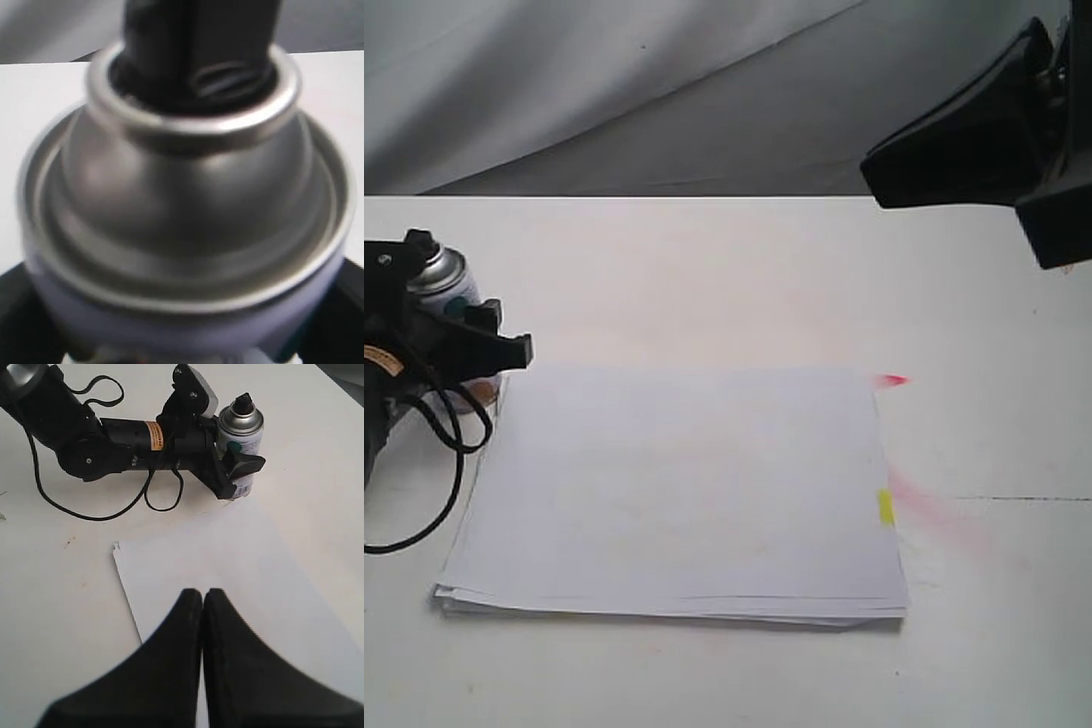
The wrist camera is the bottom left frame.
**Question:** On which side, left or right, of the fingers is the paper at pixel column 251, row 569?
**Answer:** The paper at pixel column 251, row 569 lies to the gripper's right.

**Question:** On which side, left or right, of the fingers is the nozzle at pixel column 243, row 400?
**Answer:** The nozzle at pixel column 243, row 400 lies to the gripper's right.

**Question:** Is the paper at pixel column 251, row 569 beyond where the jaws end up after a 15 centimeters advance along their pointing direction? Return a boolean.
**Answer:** True

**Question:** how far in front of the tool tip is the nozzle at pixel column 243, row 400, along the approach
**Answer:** The gripper's remaining advance to be level with the nozzle at pixel column 243, row 400 is 38.8 centimeters.

